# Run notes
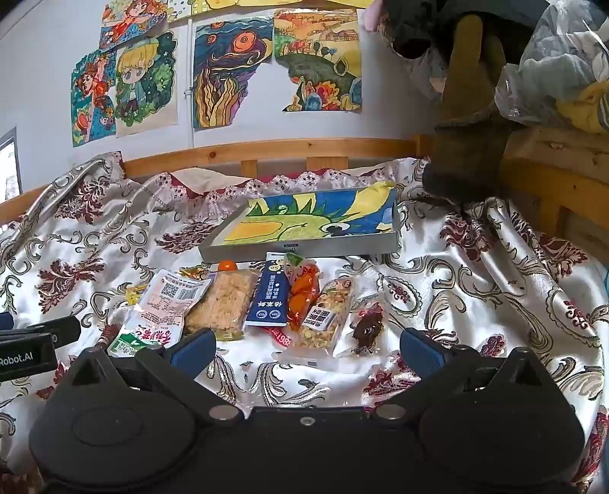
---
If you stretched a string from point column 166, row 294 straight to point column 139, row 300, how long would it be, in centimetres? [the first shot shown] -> 3.9 cm.
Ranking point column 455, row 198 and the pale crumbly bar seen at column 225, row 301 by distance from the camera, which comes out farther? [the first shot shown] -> Point column 455, row 198.
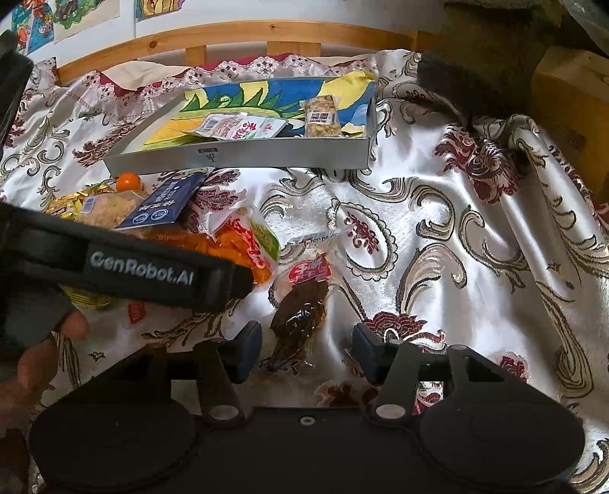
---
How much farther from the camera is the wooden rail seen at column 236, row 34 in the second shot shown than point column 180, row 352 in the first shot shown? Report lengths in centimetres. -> 36.5 cm.
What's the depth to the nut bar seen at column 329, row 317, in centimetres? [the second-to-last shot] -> 28.7 cm.
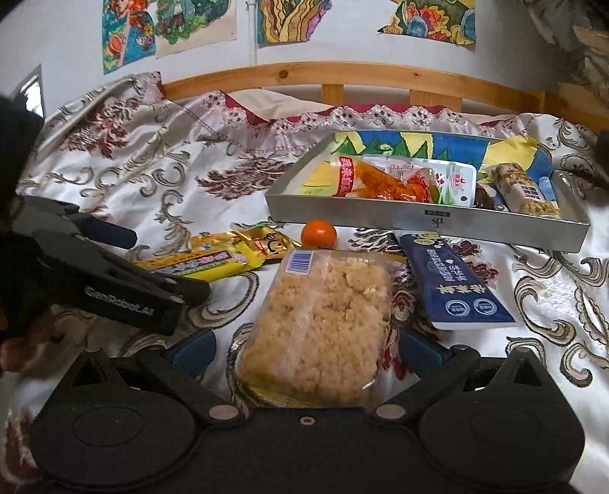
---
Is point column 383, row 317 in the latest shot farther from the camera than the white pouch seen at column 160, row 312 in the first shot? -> Nope.
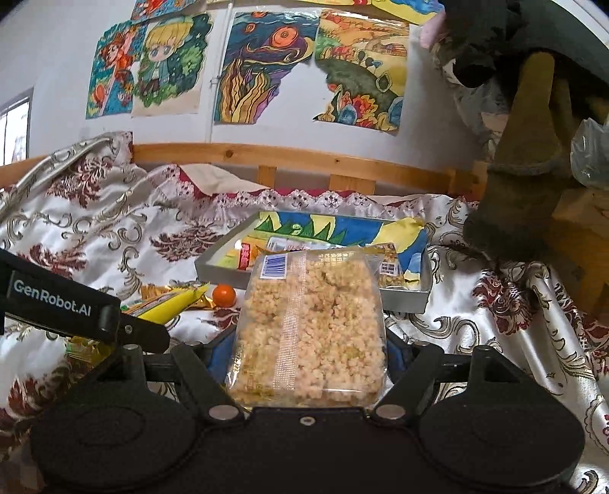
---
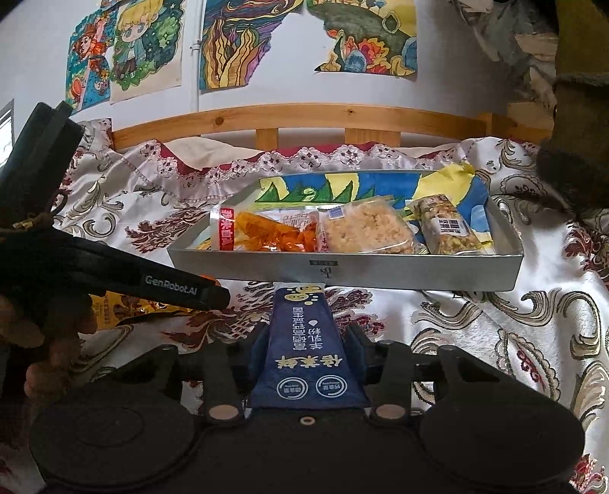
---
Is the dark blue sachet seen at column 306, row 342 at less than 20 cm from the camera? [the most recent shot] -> Yep.
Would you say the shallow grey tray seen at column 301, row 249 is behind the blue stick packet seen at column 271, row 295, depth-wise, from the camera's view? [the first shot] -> Yep.
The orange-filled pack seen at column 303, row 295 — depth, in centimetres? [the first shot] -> 32.8 cm.
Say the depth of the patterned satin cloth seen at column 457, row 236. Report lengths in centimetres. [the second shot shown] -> 21.4 cm.
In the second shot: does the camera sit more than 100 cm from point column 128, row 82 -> Nope.
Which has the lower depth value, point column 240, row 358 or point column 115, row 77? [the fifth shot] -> Point column 240, row 358.
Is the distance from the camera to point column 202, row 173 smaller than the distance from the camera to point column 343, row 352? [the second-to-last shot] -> Nope.
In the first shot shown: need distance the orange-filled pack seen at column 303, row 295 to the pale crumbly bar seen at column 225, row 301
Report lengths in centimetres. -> 10.1 cm.
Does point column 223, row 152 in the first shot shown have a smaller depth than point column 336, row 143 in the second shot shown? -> Nope.
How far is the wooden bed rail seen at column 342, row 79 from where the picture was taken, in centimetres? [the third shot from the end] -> 50.8 cm.
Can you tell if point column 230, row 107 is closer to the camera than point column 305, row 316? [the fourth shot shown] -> Nope.
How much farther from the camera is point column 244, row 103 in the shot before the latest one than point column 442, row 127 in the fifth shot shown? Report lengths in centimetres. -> 18.8 cm.
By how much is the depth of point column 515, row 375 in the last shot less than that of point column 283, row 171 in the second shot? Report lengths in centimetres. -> 14.2 cm.
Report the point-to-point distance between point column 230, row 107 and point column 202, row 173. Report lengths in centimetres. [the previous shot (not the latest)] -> 22.0 cm.
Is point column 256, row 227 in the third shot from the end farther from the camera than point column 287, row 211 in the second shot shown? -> Yep.
